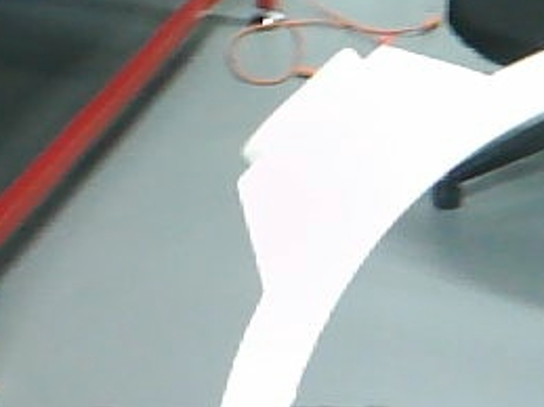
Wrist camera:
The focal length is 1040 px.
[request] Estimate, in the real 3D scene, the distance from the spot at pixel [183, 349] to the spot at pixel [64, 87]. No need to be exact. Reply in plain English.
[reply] About 0.9 m apart.
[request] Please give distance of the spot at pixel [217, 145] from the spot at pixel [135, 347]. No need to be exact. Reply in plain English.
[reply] About 0.6 m apart.
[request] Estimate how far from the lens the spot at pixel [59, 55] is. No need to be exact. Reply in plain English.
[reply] That's 2.5 m.
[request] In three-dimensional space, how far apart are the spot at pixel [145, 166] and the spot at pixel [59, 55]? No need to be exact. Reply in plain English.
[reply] Approximately 0.5 m.
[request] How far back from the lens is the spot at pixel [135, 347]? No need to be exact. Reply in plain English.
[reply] Looks like 1.7 m.
